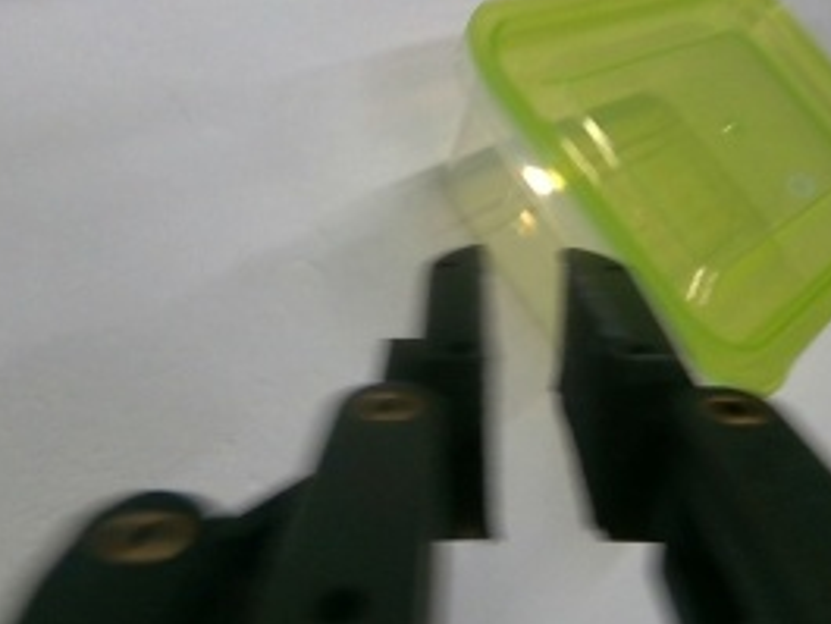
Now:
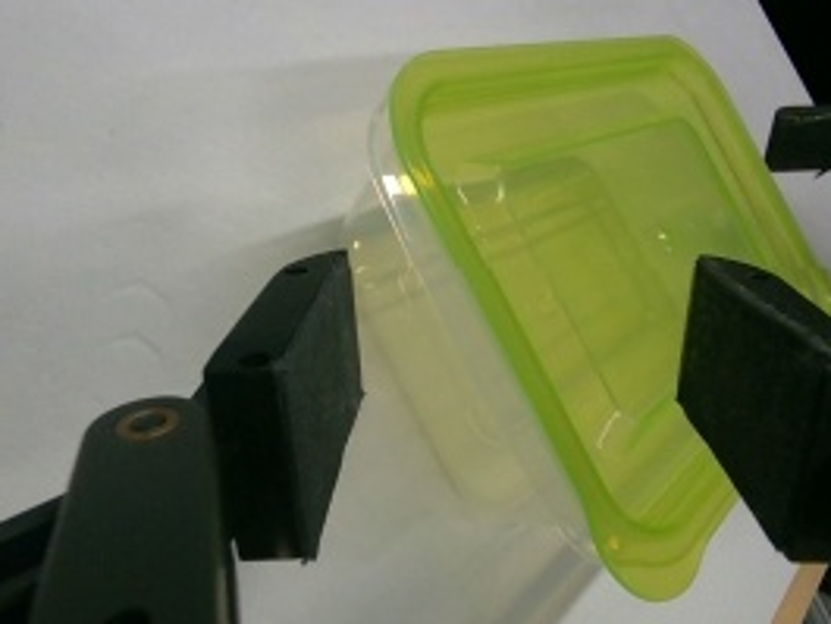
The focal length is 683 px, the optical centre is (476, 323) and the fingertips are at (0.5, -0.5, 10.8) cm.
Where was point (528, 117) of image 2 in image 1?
[586, 47]
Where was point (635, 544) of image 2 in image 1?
[730, 360]
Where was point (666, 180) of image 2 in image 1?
[724, 88]
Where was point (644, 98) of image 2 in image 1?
[692, 21]
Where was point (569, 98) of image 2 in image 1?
[621, 29]
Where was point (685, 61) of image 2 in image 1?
out of view
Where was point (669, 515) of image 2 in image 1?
[760, 336]
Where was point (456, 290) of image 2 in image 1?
[555, 192]
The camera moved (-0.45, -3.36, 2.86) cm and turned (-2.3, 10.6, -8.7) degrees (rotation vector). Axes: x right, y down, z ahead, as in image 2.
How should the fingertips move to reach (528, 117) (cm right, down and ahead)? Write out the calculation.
Same point in image 1: (586, 47)
Lens distortion: small
Without the rotation = (586, 47) rotated by (2.3, -10.6, 8.7) degrees = (502, 30)
Shift in y = 30 - 117 = -87 px
Pixels from centre = 30 - 323 = -293 px
Depth = (focal length · move down - pixels from centre · move ahead) / shift = (683 · (-3.36) - (-293) · 2.86) / (-87) = (-2294.88 - (-837.98)) / (-87) = -1456.9 / (-87) = 16.7 cm
Right of the camera = (x - centre x) · depth / focal length = (528 - 476) · 16.7 / 683 = 1.3 cm
Down from the camera = (y - centre y) · depth / focal length = (117 - 323) · 16.7 / 683 = -5.0 cm
From the fingertips = (right, down, depth) - fingertips = (1.3, -5.0, 16.7) - (0.5, -0.5, 10.8) = (0.8, -4.5, 5.9) cm
Between the fingers? no
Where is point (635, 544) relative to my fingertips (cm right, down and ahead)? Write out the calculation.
Same point in image 1: (730, 360)
Lens distortion: small
Without the rotation = (730, 360) rotated by (2.3, -10.6, 8.7) degrees = (588, 358)
Shift in y = 358 - 544 = -186 px
Pixels from centre = 358 - 323 = 35 px
Depth = (focal length · move down - pixels from centre · move ahead) / shift = (683 · (-3.36) - 35 · 2.86) / (-186) = (-2294.88 - 100.1) / (-186) = -2394.98 / (-186) = 12.9 cm
Right of the camera = (x - centre x) · depth / focal length = (635 - 476) · 12.9 / 683 = 3.0 cm
Down from the camera = (y - centre y) · depth / focal length = (544 - 323) · 12.9 / 683 = 4.2 cm
From the fingertips = (right, down, depth) - fingertips = (3.0, 4.2, 12.9) - (0.5, -0.5, 10.8) = (2.5, 4.7, 2.1) cm
Between the fingers? no
